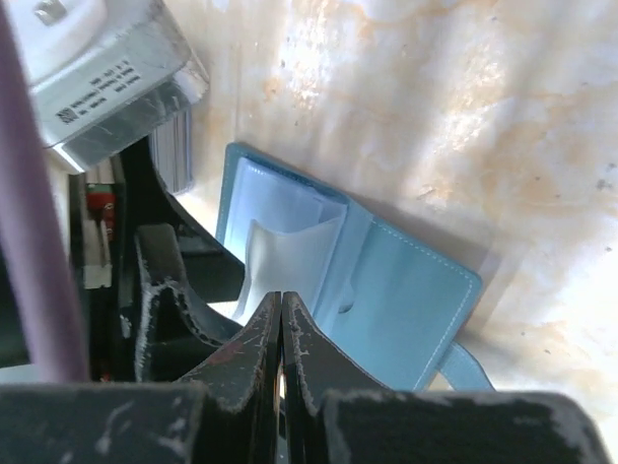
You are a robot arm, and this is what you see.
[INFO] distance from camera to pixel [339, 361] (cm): 9
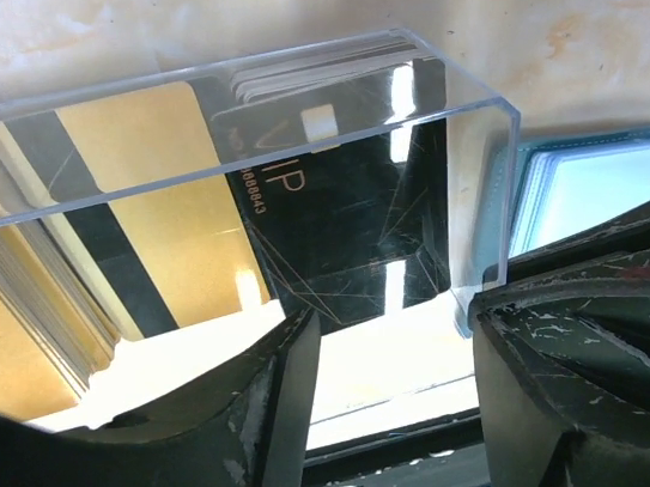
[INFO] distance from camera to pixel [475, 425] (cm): 31
